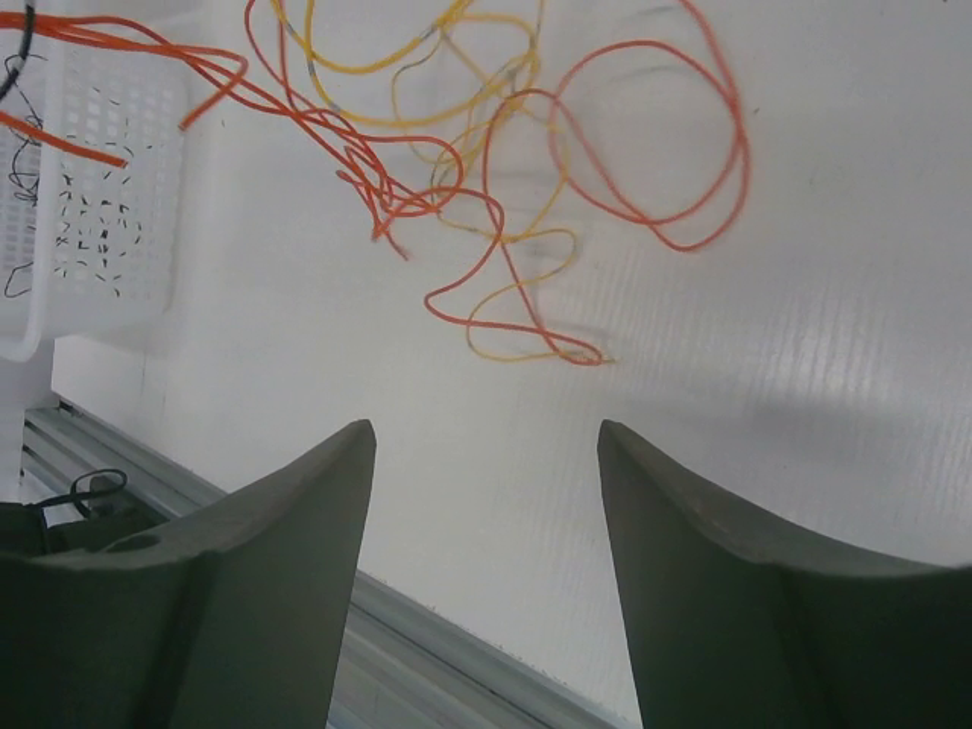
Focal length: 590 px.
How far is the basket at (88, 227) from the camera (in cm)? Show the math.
True size ≈ 19.5 cm
Edge pixels: (73, 334), (100, 51)
Size in the image = √((100 − 73)² + (334 − 51)²) = 284 px
Distance from the camera = focal length × true size / size in the image = 590 × 19.5 / 284 = 40.5 cm
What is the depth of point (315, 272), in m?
0.39
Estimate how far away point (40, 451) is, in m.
0.66
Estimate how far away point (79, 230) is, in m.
0.41
